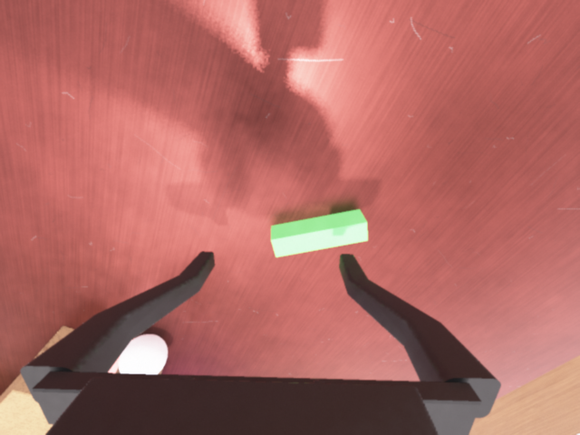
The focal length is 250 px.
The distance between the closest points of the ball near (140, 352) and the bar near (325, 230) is 6 inches.
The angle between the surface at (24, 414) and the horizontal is 0°.
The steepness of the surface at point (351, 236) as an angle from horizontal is 0°.
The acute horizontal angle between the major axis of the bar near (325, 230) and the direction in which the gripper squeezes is 11°.
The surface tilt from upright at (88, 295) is 90°.
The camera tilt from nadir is 33°.
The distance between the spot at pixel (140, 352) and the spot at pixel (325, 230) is 8 inches.
